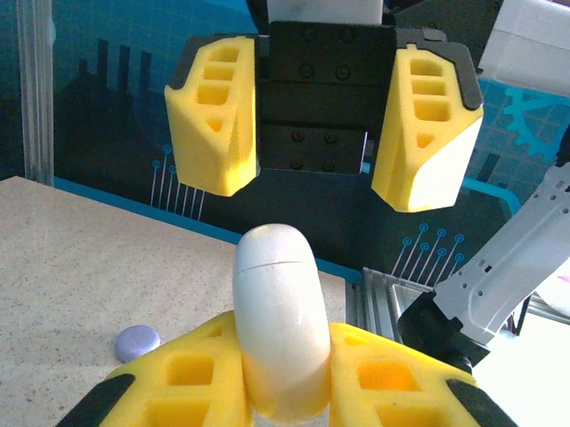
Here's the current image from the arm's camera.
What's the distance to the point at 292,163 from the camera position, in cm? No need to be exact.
Somewhere near 18 centimetres.
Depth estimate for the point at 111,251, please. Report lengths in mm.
569 millimetres from the camera.
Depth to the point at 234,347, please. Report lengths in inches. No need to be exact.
Estimated at 3 inches.
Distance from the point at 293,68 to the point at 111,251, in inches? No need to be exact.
It comes to 21 inches.
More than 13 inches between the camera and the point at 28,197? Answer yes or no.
Yes.
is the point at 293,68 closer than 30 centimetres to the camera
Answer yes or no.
Yes.
